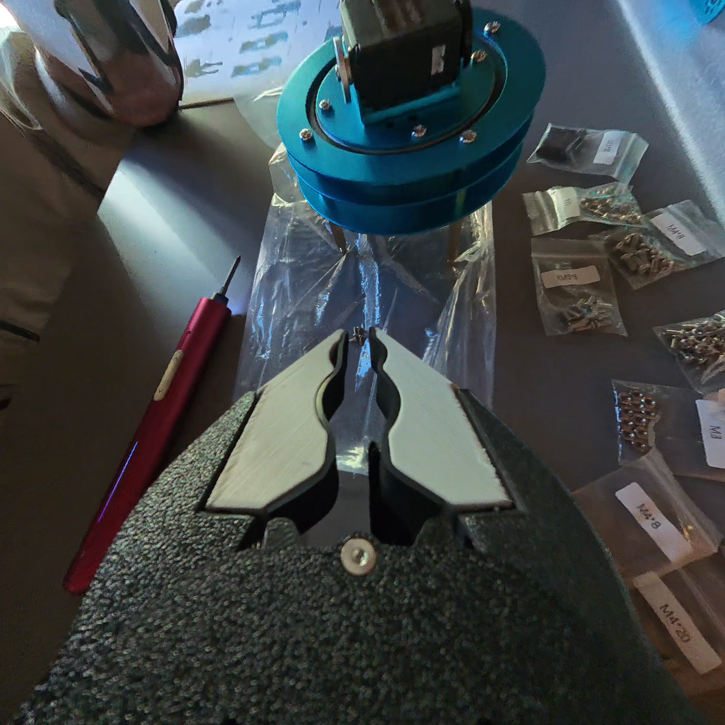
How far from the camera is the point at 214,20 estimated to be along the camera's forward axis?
1.140ft

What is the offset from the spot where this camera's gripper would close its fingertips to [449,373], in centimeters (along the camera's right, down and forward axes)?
(4.8, 2.1, 1.2)

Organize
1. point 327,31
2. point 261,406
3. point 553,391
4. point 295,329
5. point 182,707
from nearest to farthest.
point 182,707
point 261,406
point 553,391
point 295,329
point 327,31

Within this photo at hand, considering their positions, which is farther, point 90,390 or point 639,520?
point 90,390

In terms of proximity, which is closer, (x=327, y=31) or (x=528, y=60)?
(x=528, y=60)

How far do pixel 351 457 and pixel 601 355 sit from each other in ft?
0.45

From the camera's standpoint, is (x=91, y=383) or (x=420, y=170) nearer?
(x=420, y=170)

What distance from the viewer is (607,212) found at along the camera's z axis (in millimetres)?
178

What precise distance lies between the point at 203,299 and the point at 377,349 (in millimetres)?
129

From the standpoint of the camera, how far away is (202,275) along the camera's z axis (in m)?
0.22

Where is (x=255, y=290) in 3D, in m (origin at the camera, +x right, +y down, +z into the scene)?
(-0.073, -0.049, 0.207)

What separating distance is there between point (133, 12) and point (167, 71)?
10.9 cm

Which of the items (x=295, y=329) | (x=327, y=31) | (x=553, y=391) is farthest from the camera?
(x=327, y=31)

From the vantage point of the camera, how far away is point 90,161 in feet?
0.92

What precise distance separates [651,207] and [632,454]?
14.6 centimetres

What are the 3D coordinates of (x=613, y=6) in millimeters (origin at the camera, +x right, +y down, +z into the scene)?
(199, -282, 241)

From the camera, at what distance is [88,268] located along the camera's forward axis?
245mm

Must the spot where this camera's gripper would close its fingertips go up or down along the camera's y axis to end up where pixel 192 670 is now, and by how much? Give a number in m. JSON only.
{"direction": "down", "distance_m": 0.056}

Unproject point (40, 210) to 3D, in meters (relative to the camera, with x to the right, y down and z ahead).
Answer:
(-0.259, -0.122, 0.244)

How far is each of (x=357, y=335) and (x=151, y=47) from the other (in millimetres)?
197

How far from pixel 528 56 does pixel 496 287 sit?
9.9 centimetres

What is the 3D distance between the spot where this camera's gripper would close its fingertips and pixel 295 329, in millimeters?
57

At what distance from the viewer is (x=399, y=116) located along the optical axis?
5.20 inches

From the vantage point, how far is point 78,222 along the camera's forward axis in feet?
0.86

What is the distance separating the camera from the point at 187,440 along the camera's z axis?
179 mm

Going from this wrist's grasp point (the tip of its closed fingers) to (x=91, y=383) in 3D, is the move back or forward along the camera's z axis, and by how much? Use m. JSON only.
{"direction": "forward", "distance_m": 0.053}

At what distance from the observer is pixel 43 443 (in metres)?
0.20
